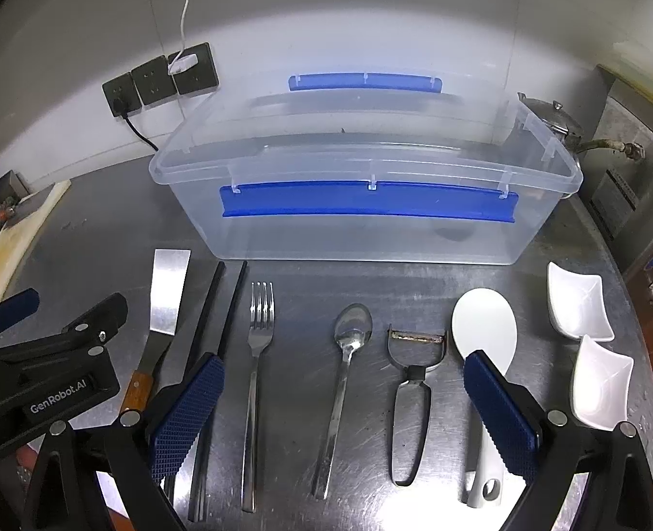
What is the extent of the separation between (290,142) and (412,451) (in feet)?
1.372

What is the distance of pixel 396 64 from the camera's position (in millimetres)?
348

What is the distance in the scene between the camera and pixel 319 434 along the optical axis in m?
0.206

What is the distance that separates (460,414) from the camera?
201 millimetres

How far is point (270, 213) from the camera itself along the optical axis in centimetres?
23.4

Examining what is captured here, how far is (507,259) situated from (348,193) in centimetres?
18.0

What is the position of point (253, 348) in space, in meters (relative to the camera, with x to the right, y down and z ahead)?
(-0.064, 0.071, 0.247)

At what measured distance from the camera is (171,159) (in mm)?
232

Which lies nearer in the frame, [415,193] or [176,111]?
[415,193]

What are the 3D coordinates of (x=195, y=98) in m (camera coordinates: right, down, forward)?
(-0.228, -0.287, 0.421)

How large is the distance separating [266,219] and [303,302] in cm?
8.1

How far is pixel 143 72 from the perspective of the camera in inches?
14.43

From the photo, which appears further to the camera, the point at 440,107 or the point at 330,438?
the point at 440,107

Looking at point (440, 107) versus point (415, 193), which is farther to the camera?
point (440, 107)

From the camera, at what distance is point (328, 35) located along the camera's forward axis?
1.062 ft

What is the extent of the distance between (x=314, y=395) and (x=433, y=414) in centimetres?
9.8

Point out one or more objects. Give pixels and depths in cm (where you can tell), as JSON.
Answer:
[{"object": "spoon", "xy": [346, 369], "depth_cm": 23.2}, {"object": "peeler", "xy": [414, 393], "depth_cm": 21.7}, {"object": "fork", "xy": [257, 369], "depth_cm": 23.7}, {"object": "white rice paddle", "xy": [484, 325], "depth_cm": 23.8}, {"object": "clear plastic bin", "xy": [365, 219]}]

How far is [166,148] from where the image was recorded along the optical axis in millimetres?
224
